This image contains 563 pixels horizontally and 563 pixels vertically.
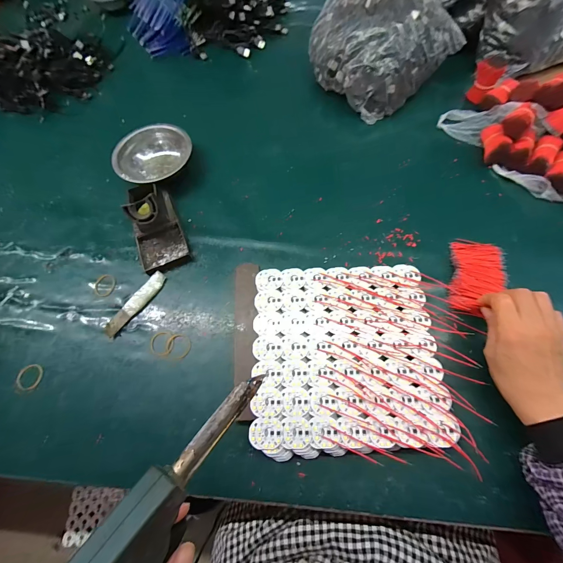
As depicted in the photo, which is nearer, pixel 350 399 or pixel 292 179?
pixel 350 399

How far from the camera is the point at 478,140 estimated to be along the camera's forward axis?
0.483m

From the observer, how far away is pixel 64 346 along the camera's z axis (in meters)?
0.387

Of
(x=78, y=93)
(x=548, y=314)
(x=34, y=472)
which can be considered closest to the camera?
(x=548, y=314)

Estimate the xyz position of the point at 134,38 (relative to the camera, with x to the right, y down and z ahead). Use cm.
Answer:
(-34.7, -57.4, 67.7)

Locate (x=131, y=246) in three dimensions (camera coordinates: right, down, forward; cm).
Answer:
(-23.3, -5.4, 44.8)

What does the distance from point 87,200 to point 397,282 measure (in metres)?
0.521

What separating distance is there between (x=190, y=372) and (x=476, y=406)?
352mm

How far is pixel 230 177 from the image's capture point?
49.5 centimetres

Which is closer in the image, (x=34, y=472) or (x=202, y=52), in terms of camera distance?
(x=34, y=472)

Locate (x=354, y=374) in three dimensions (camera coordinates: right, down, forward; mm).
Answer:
(87, 109, 325)

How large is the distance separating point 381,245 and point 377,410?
23.2 cm

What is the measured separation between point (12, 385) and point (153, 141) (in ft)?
1.382

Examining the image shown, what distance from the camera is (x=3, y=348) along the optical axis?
0.393 metres

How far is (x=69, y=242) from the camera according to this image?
0.458m

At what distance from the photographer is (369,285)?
370 mm

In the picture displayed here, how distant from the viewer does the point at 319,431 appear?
303 millimetres

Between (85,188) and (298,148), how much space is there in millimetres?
381

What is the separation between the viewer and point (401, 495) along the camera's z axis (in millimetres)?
291

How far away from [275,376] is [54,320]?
0.320 m

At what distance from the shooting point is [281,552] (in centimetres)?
32.6

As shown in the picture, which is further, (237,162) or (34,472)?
(237,162)

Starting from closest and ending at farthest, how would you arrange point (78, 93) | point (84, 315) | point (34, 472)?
point (34, 472) < point (84, 315) < point (78, 93)
